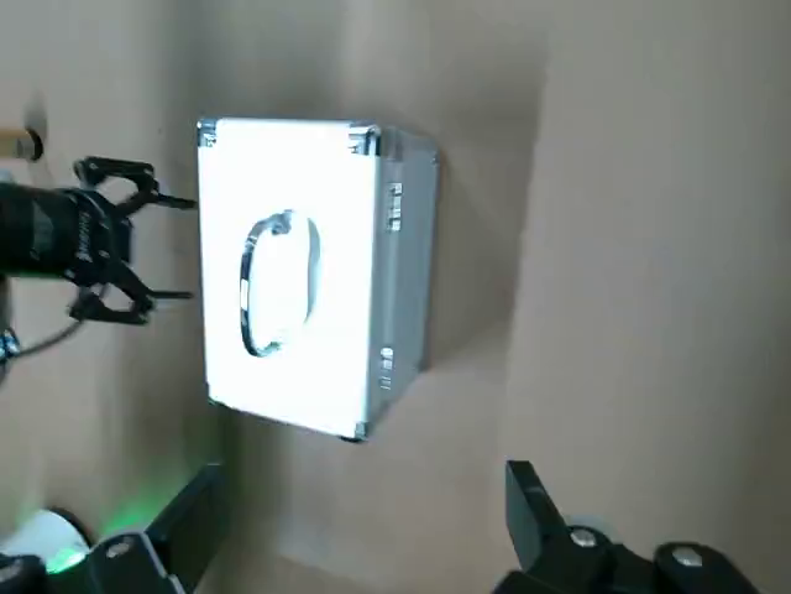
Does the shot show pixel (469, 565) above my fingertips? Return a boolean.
False.

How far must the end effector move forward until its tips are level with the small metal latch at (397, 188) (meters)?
0.232 m.

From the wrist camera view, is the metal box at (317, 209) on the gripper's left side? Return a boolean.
True

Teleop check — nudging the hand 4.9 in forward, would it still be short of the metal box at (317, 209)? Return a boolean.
True

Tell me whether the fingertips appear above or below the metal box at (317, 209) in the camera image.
Below.

